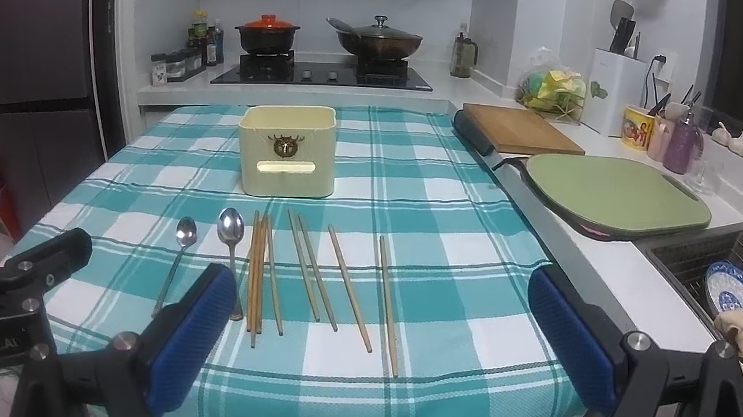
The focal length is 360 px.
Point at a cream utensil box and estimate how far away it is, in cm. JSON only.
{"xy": [285, 143], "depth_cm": 54.3}
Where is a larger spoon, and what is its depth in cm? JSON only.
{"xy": [231, 228], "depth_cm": 46.1}
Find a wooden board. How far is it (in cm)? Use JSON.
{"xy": [513, 129], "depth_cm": 77.0}
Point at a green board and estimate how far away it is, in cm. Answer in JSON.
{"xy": [618, 197], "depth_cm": 50.6}
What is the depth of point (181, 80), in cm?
109.4
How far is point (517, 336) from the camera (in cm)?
33.9
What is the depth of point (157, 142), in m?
0.737
